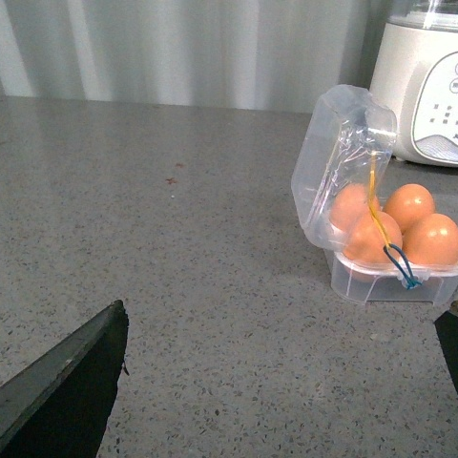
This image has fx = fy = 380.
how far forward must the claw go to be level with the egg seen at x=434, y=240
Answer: About 146 millimeters, forward only.
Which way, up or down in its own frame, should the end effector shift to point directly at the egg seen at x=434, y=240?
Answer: It's down in the gripper's frame.
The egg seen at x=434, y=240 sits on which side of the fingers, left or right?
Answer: I'd say right.
